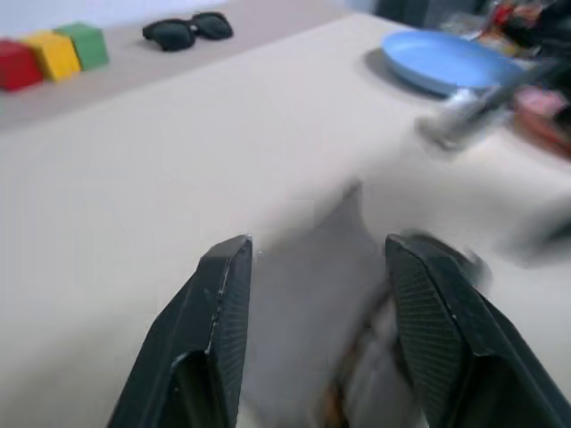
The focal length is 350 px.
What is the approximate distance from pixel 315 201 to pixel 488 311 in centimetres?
21.3

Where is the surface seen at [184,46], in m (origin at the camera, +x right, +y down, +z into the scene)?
(-0.140, -0.233, 0.483)

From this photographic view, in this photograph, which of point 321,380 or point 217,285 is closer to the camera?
point 217,285

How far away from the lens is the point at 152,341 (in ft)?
0.208

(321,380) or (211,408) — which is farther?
(321,380)

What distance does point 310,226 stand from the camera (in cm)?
25.6

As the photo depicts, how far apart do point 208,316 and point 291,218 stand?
0.653 ft

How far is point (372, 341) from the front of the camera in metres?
0.189

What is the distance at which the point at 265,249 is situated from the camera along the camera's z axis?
0.783ft

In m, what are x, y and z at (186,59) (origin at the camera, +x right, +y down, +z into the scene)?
(-0.130, -0.207, 0.463)

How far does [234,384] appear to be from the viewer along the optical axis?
7.3 cm

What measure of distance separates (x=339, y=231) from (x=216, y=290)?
0.194 meters

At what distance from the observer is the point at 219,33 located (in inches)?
20.31

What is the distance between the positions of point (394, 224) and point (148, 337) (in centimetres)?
22.9

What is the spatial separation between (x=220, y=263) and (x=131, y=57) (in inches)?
18.67

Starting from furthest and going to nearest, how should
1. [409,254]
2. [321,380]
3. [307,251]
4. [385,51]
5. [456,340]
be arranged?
[385,51], [307,251], [321,380], [409,254], [456,340]

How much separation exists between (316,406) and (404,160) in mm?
232

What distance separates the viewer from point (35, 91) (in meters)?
0.379

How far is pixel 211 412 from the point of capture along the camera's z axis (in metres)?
0.065

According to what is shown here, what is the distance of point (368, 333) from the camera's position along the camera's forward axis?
197 millimetres

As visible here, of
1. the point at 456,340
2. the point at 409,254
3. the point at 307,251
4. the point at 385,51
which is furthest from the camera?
the point at 385,51

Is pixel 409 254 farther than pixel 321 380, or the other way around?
pixel 321 380

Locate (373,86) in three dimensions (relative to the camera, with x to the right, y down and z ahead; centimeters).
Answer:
(11.0, -16.3, 44.3)
